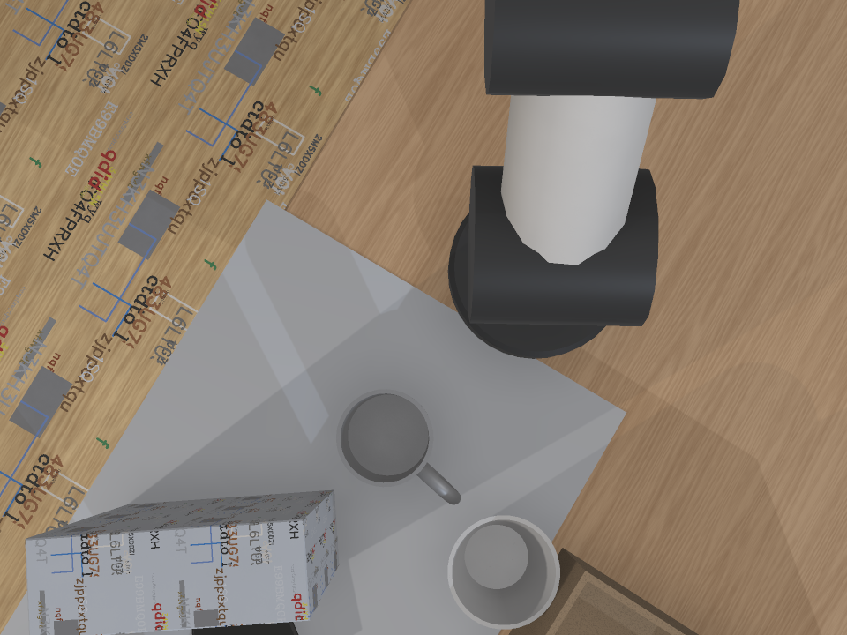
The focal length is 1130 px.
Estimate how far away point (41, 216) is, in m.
1.682
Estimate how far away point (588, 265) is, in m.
0.669
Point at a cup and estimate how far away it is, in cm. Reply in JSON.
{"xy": [504, 572], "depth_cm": 84.4}
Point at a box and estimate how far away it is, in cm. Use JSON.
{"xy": [183, 565], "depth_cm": 63.1}
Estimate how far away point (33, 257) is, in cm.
167.7
